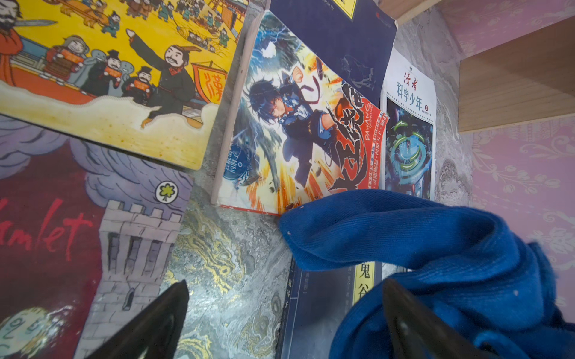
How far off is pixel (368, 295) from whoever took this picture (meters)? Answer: 0.132 meters
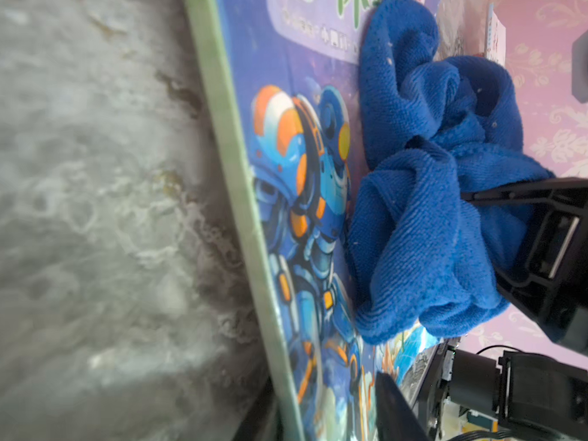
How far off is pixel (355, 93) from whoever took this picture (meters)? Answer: 0.129 meters
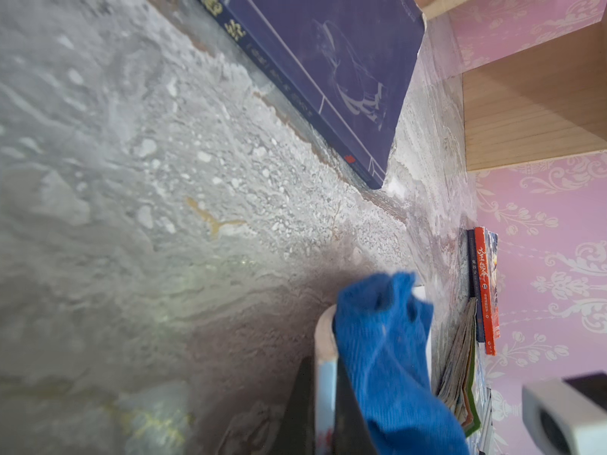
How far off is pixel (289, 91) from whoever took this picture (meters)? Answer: 0.107 meters
